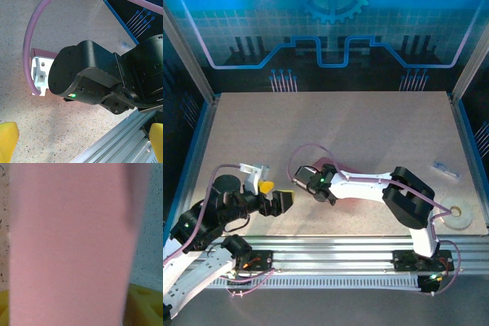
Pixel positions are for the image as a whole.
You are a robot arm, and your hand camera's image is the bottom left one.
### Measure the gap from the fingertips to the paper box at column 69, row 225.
54 millimeters

